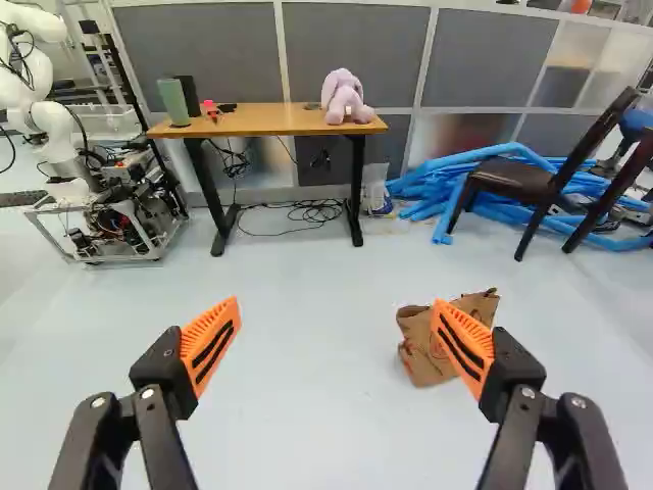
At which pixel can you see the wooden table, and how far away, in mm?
[267, 123], 1163 mm

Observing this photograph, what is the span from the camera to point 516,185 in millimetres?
1308

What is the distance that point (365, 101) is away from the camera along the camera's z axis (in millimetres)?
1536

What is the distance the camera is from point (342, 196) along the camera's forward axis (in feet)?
6.607

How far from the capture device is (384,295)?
127.3 cm

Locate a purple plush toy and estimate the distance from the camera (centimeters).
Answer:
(346, 97), 110.9 centimeters

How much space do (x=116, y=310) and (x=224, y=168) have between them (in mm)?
1039

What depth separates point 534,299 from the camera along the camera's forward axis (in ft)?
4.133

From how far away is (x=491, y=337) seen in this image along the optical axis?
5.28 inches

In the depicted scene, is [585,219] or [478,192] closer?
[585,219]

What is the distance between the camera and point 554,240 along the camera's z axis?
1638 millimetres

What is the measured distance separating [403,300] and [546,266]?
3.137ft

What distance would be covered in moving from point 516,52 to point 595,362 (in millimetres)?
1784

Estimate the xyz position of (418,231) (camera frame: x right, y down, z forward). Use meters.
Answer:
(0.588, -0.165, 1.695)

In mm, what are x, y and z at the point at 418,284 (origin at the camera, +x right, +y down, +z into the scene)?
(463, 161, 1333)

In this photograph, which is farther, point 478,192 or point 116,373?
point 478,192

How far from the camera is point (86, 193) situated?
1075 millimetres

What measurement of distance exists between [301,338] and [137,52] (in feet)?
5.504

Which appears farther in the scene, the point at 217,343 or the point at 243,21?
the point at 243,21

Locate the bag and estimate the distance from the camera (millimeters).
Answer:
[423,357], 877 millimeters
